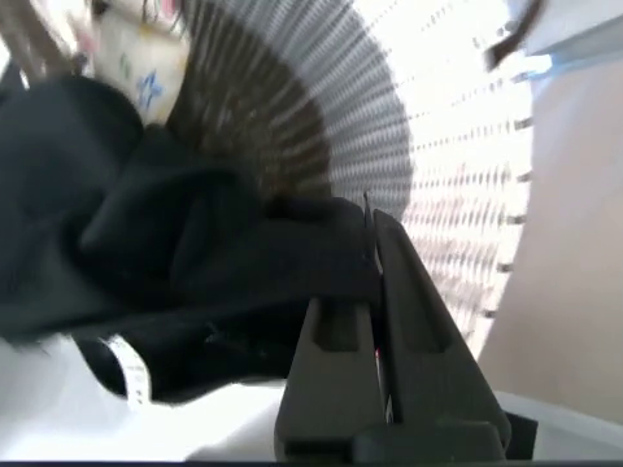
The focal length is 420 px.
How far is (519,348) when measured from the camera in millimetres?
870

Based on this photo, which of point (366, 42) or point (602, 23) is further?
point (602, 23)

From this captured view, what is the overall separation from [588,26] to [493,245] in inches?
36.82

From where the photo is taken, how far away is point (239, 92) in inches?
23.98

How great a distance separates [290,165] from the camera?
2.045 ft

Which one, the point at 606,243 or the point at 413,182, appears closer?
the point at 413,182

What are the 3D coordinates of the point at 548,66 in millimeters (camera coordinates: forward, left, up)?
(1055, -617, 434)

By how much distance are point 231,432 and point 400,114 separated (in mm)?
559

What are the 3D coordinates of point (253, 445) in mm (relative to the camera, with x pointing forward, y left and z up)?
(705, 96, -356)

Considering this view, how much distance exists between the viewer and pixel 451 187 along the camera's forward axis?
0.41 metres

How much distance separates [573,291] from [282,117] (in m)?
0.68

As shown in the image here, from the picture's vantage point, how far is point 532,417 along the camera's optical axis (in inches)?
31.65

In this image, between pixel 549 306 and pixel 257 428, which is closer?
pixel 257 428

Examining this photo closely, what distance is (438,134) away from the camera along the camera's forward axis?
0.42 m

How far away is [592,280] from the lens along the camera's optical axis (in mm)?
804

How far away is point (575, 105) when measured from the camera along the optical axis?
95.8 cm

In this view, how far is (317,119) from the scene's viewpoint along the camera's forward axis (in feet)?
1.92

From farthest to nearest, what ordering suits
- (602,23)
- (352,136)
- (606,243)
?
1. (602,23)
2. (606,243)
3. (352,136)

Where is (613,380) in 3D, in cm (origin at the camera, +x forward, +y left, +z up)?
(72.4, -54.4, -26.6)

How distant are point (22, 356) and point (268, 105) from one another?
0.46m

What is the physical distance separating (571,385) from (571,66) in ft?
2.50

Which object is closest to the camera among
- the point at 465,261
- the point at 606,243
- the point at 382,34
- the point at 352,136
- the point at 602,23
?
the point at 465,261

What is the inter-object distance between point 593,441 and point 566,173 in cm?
55.3
